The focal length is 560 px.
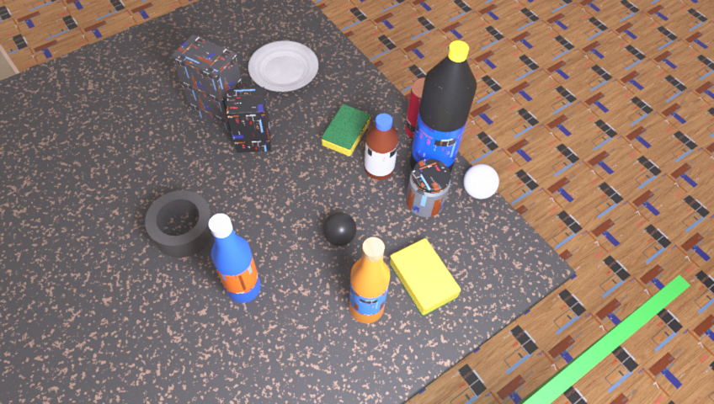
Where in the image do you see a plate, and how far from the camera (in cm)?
(283, 66), 126.4 cm

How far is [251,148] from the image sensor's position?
1.131 m

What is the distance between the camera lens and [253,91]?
106.5cm

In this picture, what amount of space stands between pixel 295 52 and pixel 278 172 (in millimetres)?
327

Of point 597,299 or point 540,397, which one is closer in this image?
point 540,397

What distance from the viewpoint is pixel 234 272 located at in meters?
0.866

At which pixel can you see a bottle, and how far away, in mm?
(380, 148), 1026 mm

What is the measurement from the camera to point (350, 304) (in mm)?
940

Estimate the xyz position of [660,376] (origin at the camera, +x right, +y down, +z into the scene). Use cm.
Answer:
(87.4, 50.3, 161.3)

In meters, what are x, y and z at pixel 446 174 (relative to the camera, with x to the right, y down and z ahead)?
(0.161, -0.049, 1.005)

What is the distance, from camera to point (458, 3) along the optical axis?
2431 mm

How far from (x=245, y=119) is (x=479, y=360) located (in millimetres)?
1011

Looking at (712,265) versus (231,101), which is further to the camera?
(712,265)

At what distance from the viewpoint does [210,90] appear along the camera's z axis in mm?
1077

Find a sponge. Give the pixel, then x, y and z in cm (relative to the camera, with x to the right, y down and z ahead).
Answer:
(346,130), at (-2.1, -14.7, 114.4)

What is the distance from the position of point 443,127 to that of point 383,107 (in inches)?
10.55

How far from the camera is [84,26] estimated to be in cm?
229.9

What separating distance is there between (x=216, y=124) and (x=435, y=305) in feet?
1.931

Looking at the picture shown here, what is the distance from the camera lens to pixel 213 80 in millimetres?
1044

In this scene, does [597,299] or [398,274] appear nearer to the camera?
[398,274]
